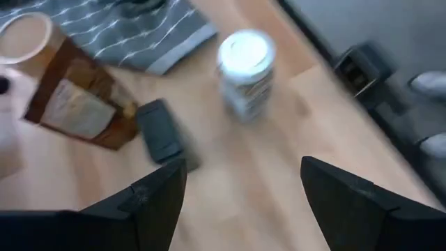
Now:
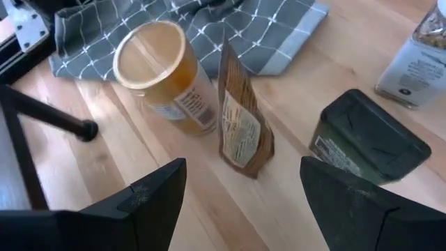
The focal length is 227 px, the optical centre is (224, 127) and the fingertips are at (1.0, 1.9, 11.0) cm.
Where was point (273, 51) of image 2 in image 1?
[160, 55]
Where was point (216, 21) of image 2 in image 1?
[130, 18]
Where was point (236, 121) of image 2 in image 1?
[76, 103]
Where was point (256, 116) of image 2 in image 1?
[110, 103]
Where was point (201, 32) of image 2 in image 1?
[113, 25]
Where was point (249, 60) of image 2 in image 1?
[140, 58]
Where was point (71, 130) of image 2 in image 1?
out of view
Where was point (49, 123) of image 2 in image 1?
out of view
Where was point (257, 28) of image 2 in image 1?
[160, 33]
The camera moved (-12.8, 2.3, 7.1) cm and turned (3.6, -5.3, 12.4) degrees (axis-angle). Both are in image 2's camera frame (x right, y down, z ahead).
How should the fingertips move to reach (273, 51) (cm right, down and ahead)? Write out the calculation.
Same point in image 1: (160, 55)
Lens distortion: small
Corrected for the turn = (160, 55) rotated by (-3.6, 5.3, -12.4) degrees = (171, 84)
Shift in x = 171 − 273 = -102 px
Pixels from centre = 171 − 224 = -53 px
Depth = (focal length × move right − pixels from centre × move ahead) ÷ shift = (227 × (-12.8) − (-53) × 7.1) ÷ (-102) = (-2905.6 − (-376.3)) ÷ (-102) = -2529.3 ÷ (-102) = 24.8 cm
Right of the camera = (x − centre x) × depth ÷ focal length = (273 − 224) × 24.8 ÷ 227 = 5.4 cm
Down from the camera = (y − centre y) × depth ÷ focal length = (51 − 127) × 24.8 ÷ 227 = -8.3 cm
From the fingertips = (right, down, depth) − fingertips = (5.4, -8.3, 24.8) − (1.0, 1.9, 11.0) = (4.4, -10.2, 13.8) cm
Would the fingertips close on that exact spot? no
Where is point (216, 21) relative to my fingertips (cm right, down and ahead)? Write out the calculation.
Same point in image 1: (130, 18)
Lens distortion: small
Corrected for the turn = (130, 18) rotated by (-3.6, 5.3, -12.4) degrees = (137, 57)
Shift in x = 137 − 216 = -79 px
Pixels from centre = 137 − 224 = -87 px
Depth = (focal length × move right − pixels from centre × move ahead) ÷ shift = (227 × (-12.8) − (-87) × 7.1) ÷ (-79) = (-2905.6 − (-617.7)) ÷ (-79) = -2287.9 ÷ (-79) = 29.0 cm
Right of the camera ≈ -1.0 cm
Down from the camera ≈ -13.7 cm
From the fingertips = (right, down, depth) − fingertips = (-1.0, -13.7, 29.0) − (1.0, 1.9, 11.0) = (-2.0, -15.6, 18.0) cm
Would the fingertips close on that exact spot? no
